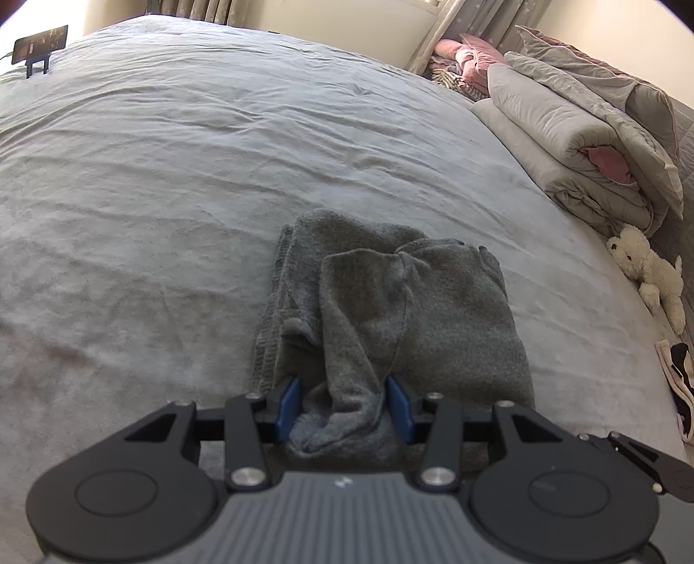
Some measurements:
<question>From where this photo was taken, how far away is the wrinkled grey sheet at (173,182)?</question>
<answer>approx. 23.1 centimeters</answer>
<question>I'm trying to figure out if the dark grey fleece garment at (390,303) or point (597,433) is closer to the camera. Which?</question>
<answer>the dark grey fleece garment at (390,303)</answer>
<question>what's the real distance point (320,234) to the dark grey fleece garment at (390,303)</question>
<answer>approx. 5.7 centimeters</answer>
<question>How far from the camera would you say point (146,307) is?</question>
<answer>approx. 16.2 centimeters</answer>
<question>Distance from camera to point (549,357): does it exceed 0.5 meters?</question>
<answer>no</answer>
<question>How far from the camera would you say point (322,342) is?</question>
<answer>approx. 15.2 centimeters</answer>
